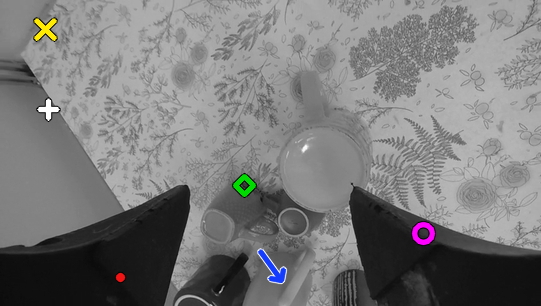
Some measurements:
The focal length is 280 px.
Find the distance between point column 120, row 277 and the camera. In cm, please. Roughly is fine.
About 8 cm.

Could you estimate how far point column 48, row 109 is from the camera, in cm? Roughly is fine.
The depth is 51 cm.

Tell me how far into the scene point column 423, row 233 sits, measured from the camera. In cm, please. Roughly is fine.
I'd say 8 cm.

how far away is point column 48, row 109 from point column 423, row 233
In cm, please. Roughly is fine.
Approximately 65 cm.

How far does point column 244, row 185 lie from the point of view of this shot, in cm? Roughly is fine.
Close to 38 cm.

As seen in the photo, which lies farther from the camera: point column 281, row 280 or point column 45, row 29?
The farther one is point column 45, row 29.

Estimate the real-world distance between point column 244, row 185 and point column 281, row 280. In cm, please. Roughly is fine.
It's about 13 cm.

